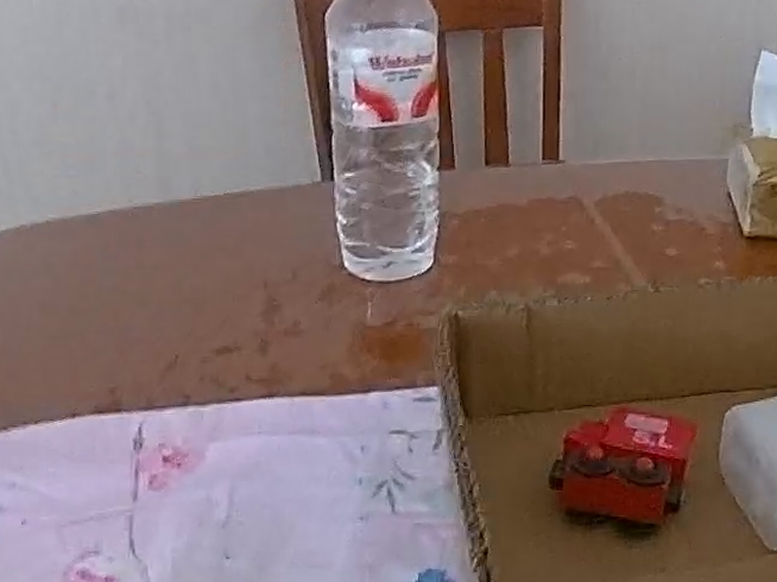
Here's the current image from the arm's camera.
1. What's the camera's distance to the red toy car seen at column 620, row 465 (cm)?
34.0cm
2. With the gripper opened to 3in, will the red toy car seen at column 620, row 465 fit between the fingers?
Yes
